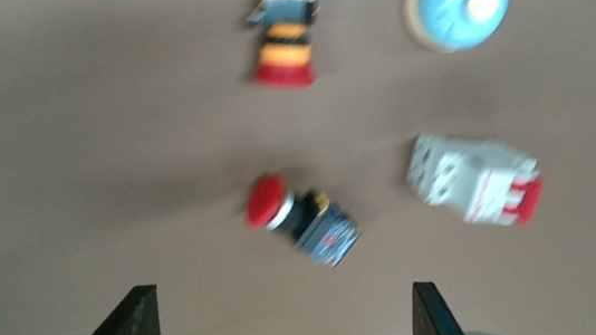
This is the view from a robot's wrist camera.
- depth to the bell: 267 mm
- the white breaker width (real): 93 mm
